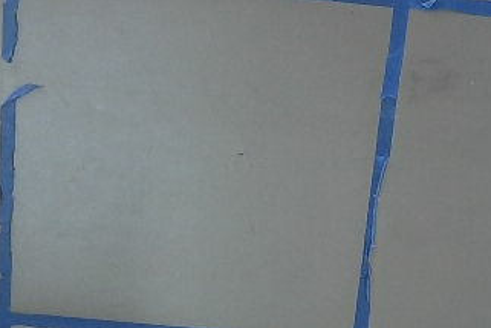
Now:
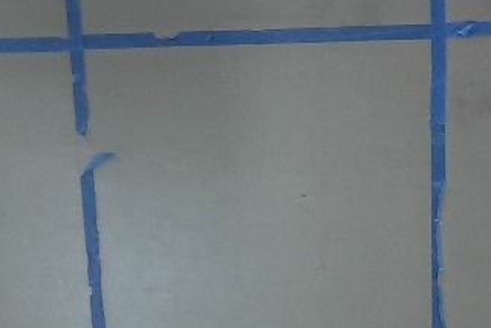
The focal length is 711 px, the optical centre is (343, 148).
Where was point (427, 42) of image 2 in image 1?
[389, 10]
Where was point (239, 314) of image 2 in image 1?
[158, 271]
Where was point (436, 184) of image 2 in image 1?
[380, 159]
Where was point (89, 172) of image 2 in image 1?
[11, 102]
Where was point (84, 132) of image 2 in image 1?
[11, 59]
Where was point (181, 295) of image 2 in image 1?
[98, 244]
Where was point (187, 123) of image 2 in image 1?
[125, 62]
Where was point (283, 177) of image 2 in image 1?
[222, 132]
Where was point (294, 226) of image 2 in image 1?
[227, 185]
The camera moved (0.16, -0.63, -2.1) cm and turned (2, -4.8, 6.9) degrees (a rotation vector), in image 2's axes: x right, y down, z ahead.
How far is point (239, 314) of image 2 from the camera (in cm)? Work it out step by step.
Match in image 1: (158, 271)
Lens distortion: small
Without the rotation = (158, 271) rotated by (-2, 4.8, -6.9) degrees = (236, 312)
Parallax in x = 236 - 239 = -3 px, too small to triangulate
Depth ~ 50.2 cm
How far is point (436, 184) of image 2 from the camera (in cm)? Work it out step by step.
Match in image 1: (380, 159)
Lens distortion: small
Without the rotation = (380, 159) rotated by (-2, 4.8, -6.9) degrees = (443, 176)
Parallax in y = 176 - 184 = -8 px, too small to triangulate
Depth ~ 48.1 cm
